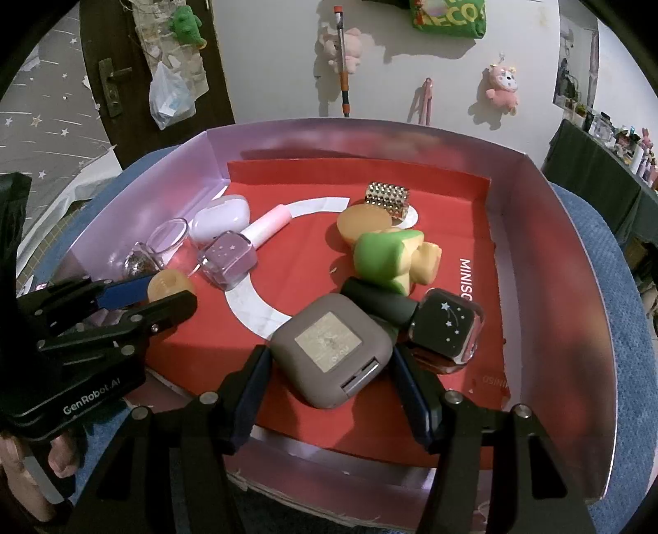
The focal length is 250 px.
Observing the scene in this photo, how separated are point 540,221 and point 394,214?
0.104m

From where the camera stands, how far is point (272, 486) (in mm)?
88

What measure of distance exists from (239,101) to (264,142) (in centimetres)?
134.7

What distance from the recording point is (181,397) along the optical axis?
0.117 m

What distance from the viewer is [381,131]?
0.172 meters

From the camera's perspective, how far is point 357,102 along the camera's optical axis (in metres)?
1.007

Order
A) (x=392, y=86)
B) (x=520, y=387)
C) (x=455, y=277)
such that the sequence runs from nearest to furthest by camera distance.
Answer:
(x=520, y=387) → (x=455, y=277) → (x=392, y=86)

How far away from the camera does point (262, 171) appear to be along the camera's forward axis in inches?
8.98

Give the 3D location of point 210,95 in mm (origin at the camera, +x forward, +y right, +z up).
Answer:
(917, -616, 986)

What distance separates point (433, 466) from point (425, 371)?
0.163 feet

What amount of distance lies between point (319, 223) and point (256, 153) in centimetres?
11.3

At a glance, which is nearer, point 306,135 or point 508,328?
point 508,328

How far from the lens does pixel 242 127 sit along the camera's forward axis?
0.671 feet

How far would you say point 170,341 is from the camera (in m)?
0.139

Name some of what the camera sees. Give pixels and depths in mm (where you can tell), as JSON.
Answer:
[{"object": "dark wooden door", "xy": [133, 133]}, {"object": "plastic bag", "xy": [168, 96], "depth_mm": 607}, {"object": "green bag", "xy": [448, 16]}, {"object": "brown case", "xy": [331, 353], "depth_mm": 108}]

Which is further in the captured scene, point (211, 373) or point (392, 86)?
point (392, 86)

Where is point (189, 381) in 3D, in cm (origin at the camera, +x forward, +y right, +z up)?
(12.2, -8.1, -5.6)

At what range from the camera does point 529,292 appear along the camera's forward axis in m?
0.120
